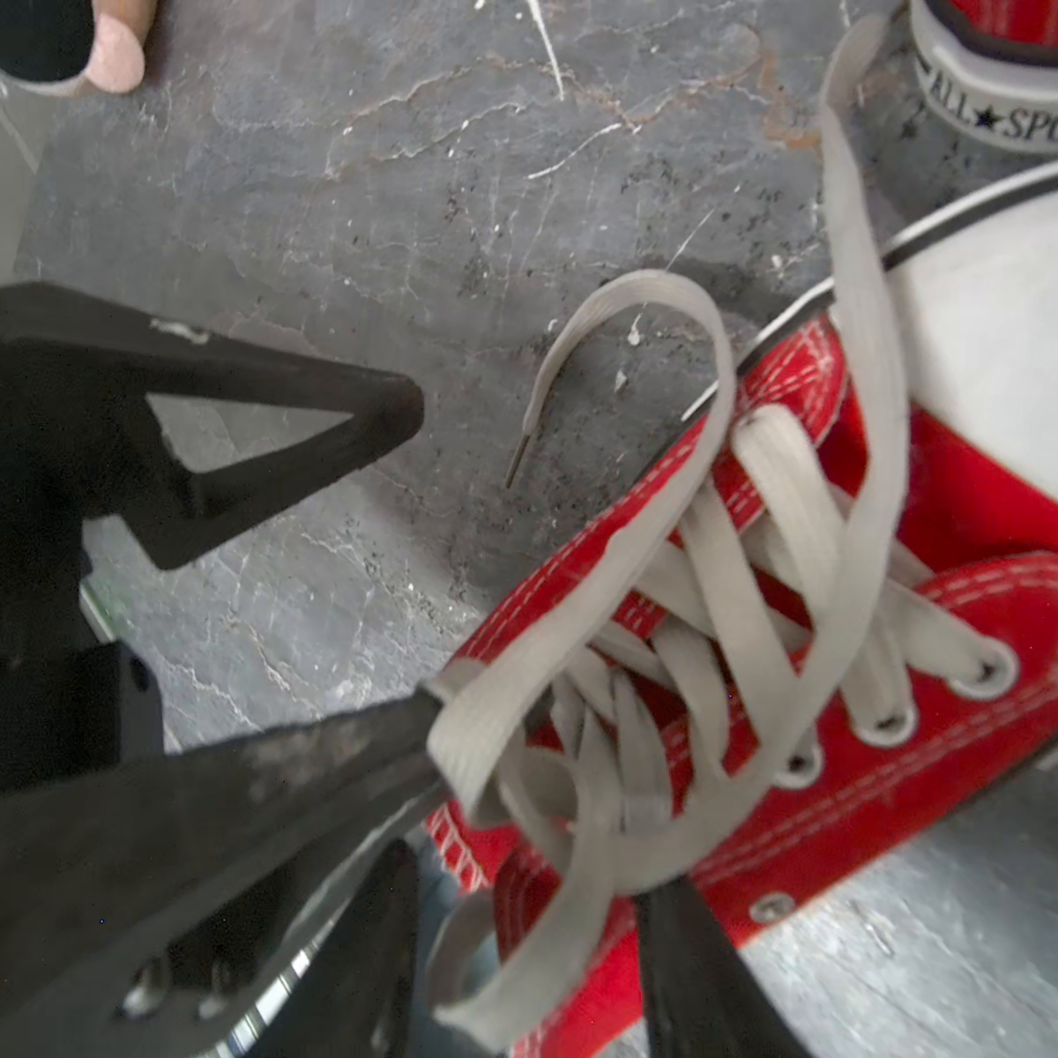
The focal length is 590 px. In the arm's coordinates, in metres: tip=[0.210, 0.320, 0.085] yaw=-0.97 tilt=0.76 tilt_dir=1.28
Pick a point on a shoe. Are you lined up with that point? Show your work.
Shoe: at (1008, 472)
Spot straight below the gripper: (681, 758)
Error right in the picture: about 0.068 m
Error up in the picture: about 0.061 m
Picture right, in the arm's axes = (cos(yaw), sin(yaw)) = (cos(-0.97), sin(-0.97)) = (0.565, -0.825)
Picture up, in the arm's axes = (-sin(yaw), cos(yaw)) = (0.825, 0.565)
Move = error right * picture right + error up * picture up = 0.068 * (0.565, -0.825) + 0.061 * (0.825, 0.565) = (0.089, -0.022) m
Goal = tip + move = (0.210, 0.320) + (0.089, -0.022) = (0.299, 0.298) m
Length of the move = sqrt(0.089^2 + (-0.022)^2) = 0.092 m
Lined up (within 0.02 m)? 0.092 >= 0.02, so no
